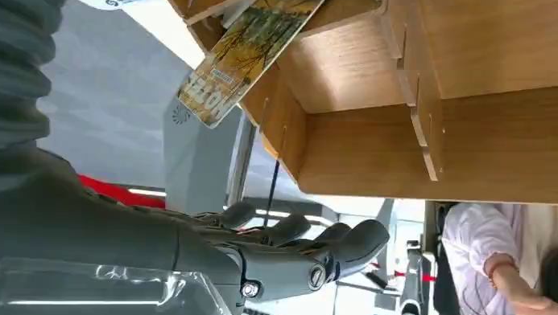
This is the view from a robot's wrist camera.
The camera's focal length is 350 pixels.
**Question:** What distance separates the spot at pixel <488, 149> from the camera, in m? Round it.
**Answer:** Looks like 0.19 metres.

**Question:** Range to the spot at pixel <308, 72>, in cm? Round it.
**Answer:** It's 24 centimetres away.

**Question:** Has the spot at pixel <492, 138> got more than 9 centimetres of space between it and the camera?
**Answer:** yes

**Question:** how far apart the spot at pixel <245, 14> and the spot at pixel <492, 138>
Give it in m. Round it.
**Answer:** approx 0.15 metres

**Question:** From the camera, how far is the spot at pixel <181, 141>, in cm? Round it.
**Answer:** The depth is 117 centimetres.

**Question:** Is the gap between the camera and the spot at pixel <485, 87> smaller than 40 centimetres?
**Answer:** yes

